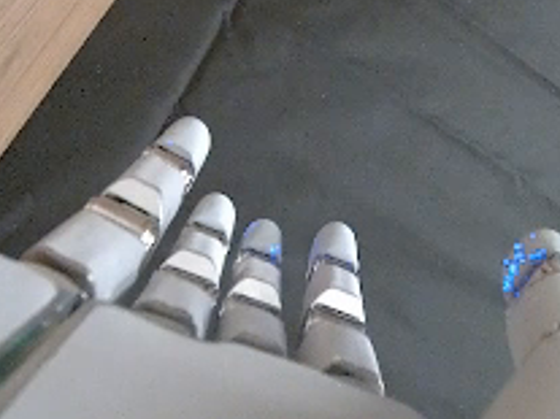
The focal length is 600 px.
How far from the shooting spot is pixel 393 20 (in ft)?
1.69

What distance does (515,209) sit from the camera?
1.699 feet

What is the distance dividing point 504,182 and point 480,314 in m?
0.11

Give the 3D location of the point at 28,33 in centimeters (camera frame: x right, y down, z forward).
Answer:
(-15.4, -10.0, 37.4)

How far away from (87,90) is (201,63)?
0.293 ft

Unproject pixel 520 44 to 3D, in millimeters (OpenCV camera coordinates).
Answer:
(219, -138, 535)

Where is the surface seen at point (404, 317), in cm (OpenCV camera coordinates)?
(10.4, 8.2, 49.3)

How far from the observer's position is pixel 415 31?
517 millimetres

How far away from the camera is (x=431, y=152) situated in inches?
19.99

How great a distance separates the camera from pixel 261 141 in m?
0.48

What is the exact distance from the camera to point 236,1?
19.46 inches

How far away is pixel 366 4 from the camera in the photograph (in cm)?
51.3

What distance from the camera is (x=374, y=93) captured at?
503mm

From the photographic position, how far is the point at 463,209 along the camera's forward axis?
1.670 ft
